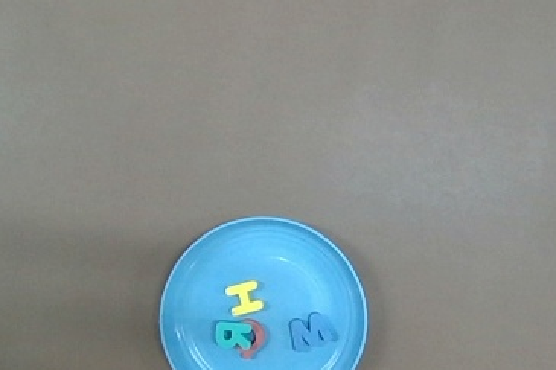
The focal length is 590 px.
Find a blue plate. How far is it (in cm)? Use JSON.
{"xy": [262, 309], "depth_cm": 57.6}
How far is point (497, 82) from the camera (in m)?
0.58
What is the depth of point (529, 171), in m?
0.58
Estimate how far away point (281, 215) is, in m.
0.58
